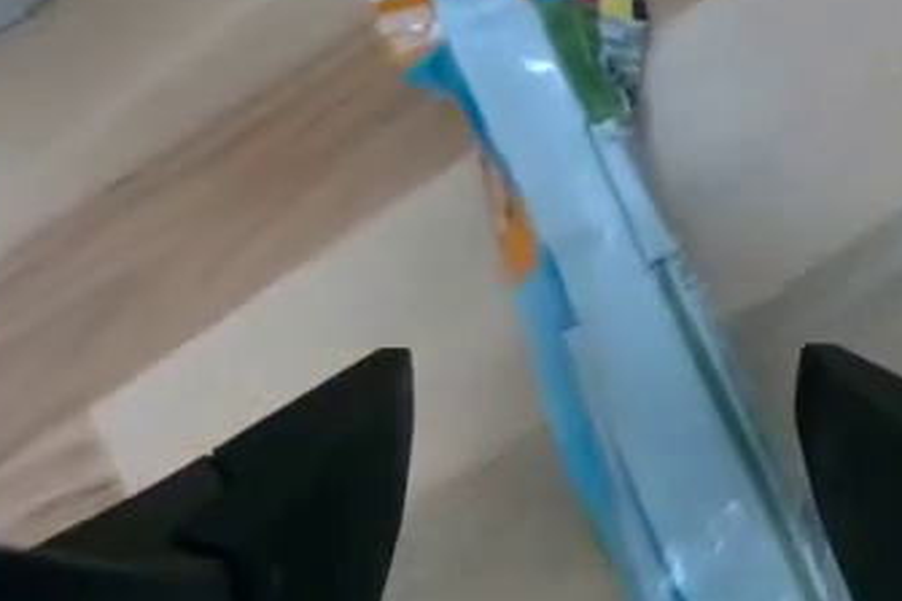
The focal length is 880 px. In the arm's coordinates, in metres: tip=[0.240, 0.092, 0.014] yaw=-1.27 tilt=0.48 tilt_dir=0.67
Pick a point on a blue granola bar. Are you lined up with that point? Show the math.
Blue granola bar: pixel (604, 365)
Going straight down, the gripper lands at: (625, 379)
Error right in the picture ≈ -0.004 m
Error up in the picture ≈ 0.002 m
Picture right, in the arm's axes = (cos(yaw), sin(yaw)) = (cos(-1.27), sin(-1.27)) = (0.296, -0.955)
Picture up, in the arm's axes = (-sin(yaw), cos(yaw)) = (0.955, 0.296)
Move = error right * picture right + error up * picture up = -0.004 * (0.296, -0.955) + 0.002 * (0.955, 0.296) = (0.001, 0.004) m
New position = tip + move = (0.240, 0.092) + (0.001, 0.004) = (0.241, 0.096) m
Distance to move = sqrt(0.001^2 + 0.004^2) = 0.004 m
Lined up (within 0.02 m)? 0.004 < 0.02, so yes
